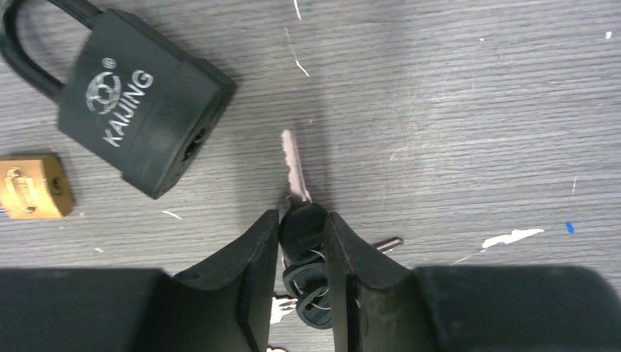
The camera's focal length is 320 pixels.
As for the black padlock at (139, 109) and the brass padlock at (30, 187), the farther away is the brass padlock.
Measured point to point, point (325, 92) and the black padlock at (139, 109) are 2.8 inches apart.
The Euclidean distance from point (315, 148) to the black-headed key at (294, 166) measures 0.5 inches.
Between point (124, 207) and point (557, 34), the more distant from the lens is point (124, 207).
A string stretched from the brass padlock at (30, 187) to point (124, 207) would measure 1.5 inches.
The distance between the lens and the black-headed key at (294, 166) is 5.8 inches.
The depth at point (325, 92) is 5.3 inches.
Point (315, 148) has a depth from the camera of 5.6 inches.
